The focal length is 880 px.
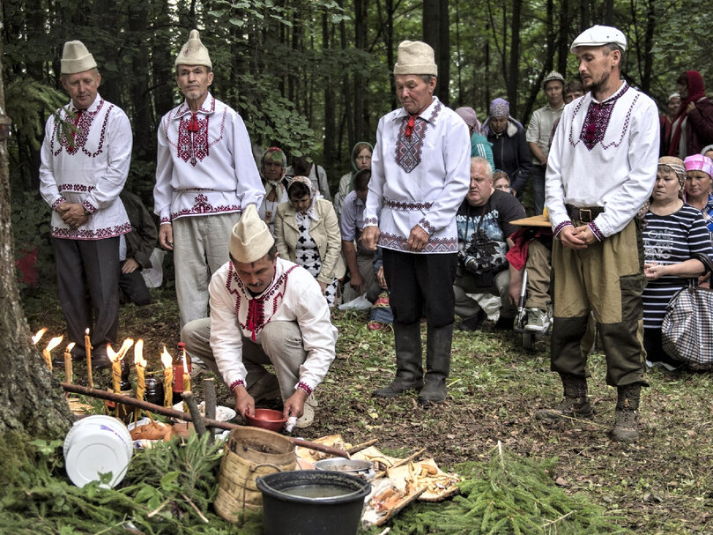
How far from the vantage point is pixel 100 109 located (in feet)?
21.4

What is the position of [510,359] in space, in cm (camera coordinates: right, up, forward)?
(129, -77, 736)

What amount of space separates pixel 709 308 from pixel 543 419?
7.39 feet

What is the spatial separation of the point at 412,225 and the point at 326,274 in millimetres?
2579

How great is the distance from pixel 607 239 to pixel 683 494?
4.89ft

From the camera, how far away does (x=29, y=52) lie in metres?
7.90

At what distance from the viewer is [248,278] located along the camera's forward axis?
15.6 feet

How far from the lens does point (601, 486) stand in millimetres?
4424

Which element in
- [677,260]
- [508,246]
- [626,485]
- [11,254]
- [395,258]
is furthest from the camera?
[508,246]

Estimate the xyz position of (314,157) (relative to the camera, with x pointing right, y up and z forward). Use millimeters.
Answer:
(-847, 2209, 17722)

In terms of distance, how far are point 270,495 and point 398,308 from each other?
2955 mm

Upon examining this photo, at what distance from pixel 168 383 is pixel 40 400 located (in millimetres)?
884

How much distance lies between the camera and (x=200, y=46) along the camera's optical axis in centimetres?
622

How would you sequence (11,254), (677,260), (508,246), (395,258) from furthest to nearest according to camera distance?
(508,246), (677,260), (395,258), (11,254)

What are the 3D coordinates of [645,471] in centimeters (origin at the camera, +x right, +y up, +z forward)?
(153, -108, 466)

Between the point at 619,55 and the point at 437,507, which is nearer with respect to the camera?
the point at 437,507

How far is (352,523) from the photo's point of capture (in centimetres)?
321

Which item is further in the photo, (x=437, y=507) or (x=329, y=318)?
(x=329, y=318)

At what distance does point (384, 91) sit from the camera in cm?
1882

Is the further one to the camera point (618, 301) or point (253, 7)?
point (253, 7)

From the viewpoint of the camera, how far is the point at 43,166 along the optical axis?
6585 millimetres

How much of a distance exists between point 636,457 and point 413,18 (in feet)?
59.3

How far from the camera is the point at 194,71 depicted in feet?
20.3
